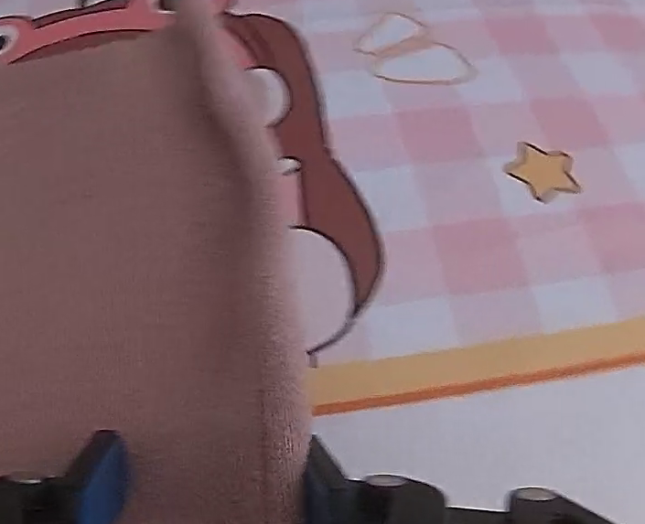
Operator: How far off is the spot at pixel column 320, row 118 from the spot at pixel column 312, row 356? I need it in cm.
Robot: approx. 9.7 centimetres
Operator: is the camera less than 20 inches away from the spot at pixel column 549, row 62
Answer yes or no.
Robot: yes
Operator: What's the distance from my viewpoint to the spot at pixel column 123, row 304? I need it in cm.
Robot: approx. 16.7 centimetres
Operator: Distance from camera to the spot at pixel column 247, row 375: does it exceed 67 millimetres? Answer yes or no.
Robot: yes
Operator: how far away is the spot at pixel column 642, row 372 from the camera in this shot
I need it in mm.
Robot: approx. 188 millimetres
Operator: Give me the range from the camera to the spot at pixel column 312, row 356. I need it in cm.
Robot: approx. 19.4 centimetres
